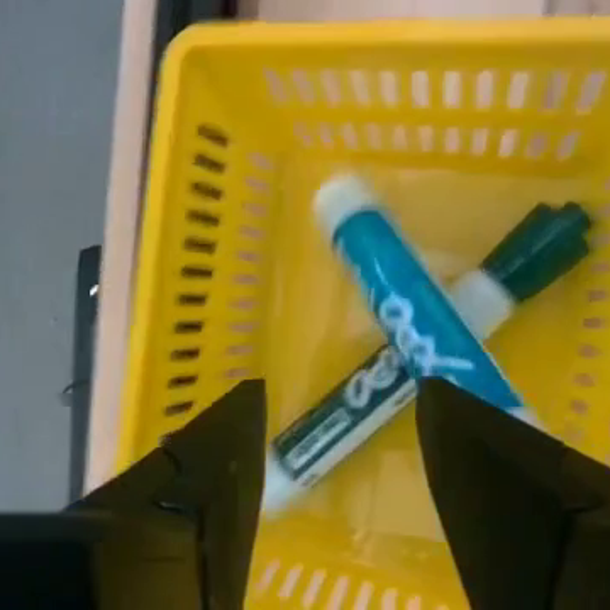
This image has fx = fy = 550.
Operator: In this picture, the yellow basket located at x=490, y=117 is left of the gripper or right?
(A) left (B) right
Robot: B
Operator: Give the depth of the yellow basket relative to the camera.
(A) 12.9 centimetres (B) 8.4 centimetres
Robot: A
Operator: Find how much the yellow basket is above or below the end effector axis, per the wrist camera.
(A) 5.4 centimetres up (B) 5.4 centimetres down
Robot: A
